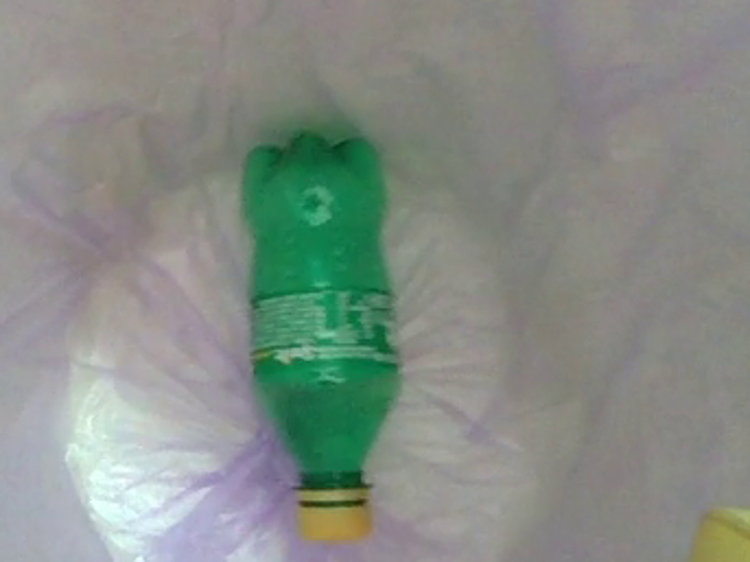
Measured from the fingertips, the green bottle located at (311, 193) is 27 cm away.
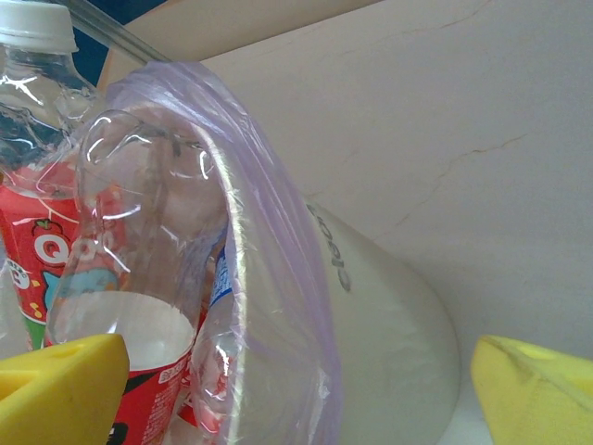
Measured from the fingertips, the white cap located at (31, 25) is 18 cm away.
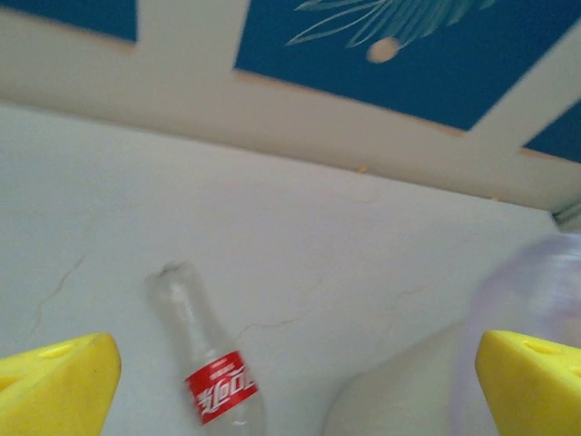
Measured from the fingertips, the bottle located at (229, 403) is 27 cm away.
